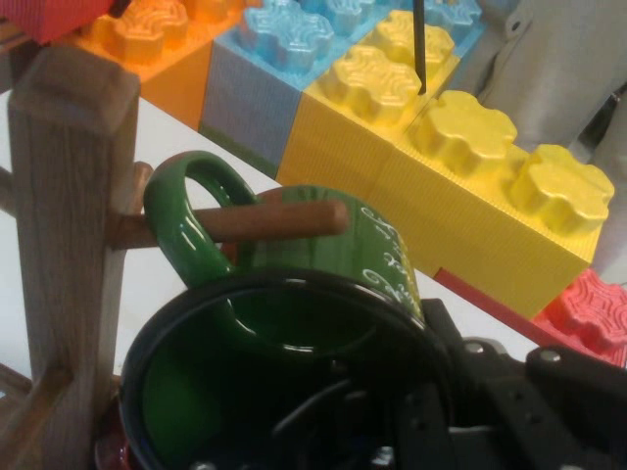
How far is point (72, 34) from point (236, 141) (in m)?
0.322

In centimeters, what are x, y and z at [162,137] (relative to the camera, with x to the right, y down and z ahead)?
(-15.2, -9.7, 59.5)

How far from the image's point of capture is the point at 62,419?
0.774 feet

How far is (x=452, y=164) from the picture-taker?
917 mm

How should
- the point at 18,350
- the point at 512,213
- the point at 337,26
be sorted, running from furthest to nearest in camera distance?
the point at 337,26, the point at 512,213, the point at 18,350

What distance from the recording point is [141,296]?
0.466 m

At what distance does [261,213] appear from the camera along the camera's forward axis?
0.504ft

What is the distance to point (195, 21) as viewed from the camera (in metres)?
0.980

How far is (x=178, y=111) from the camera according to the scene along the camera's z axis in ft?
3.240

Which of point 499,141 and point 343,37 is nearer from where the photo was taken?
point 499,141

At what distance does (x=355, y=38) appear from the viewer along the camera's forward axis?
1.091 m

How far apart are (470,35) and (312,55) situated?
463mm

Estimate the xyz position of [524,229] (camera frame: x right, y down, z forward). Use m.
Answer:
(0.315, -0.007, 0.893)

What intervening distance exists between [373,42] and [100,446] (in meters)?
0.955

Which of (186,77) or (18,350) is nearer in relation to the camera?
(18,350)

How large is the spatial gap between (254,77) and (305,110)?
0.099 m

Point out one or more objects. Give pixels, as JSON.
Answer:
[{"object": "wooden mug stand", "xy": [63, 255]}]

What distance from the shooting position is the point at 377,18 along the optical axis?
1158mm
